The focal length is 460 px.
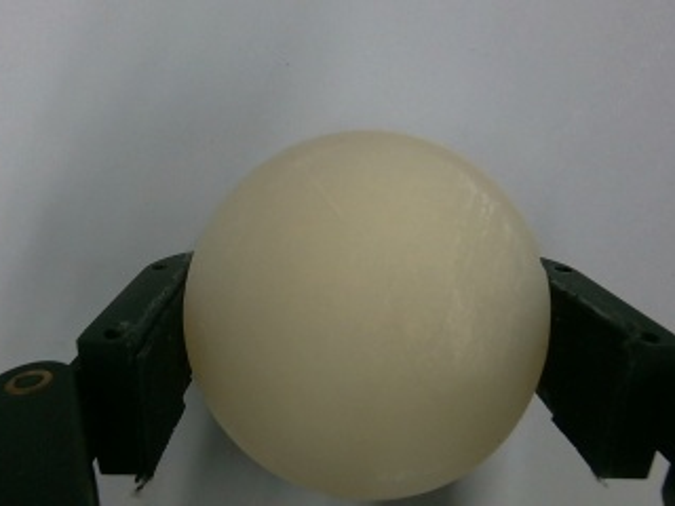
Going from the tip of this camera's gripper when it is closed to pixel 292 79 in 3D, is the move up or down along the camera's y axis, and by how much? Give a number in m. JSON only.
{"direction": "up", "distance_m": 0.054}

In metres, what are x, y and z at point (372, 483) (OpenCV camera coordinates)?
(0.005, 0.037, 0.073)

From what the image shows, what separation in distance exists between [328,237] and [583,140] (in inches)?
3.45

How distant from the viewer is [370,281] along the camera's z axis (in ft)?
0.232

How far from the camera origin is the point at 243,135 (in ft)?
0.387

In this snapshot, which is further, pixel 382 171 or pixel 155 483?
pixel 155 483

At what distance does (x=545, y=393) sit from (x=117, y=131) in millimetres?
116

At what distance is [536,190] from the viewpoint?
0.121 m

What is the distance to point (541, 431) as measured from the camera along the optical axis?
114 millimetres

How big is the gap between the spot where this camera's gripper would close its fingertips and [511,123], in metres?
0.060

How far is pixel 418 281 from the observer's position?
71 mm

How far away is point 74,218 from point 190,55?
0.052 metres

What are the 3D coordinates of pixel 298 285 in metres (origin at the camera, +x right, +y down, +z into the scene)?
(-0.006, 0.005, 0.071)

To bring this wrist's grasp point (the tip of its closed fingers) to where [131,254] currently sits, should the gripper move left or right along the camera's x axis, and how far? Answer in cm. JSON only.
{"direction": "left", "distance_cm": 5.6}

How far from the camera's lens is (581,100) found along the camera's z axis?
0.124 meters

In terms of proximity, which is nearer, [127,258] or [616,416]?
[616,416]

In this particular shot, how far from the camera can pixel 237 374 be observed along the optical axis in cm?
7.4

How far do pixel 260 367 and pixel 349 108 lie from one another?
7.5 cm

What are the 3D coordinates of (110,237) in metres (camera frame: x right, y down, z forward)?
(-0.058, -0.004, 0.113)

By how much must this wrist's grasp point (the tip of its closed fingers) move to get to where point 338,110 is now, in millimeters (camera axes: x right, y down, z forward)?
(-4, -45, 6)

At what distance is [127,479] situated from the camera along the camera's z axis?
9.4cm

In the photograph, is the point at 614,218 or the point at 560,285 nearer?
the point at 560,285

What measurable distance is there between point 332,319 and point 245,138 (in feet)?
0.216

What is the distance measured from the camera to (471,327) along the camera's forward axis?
73 mm
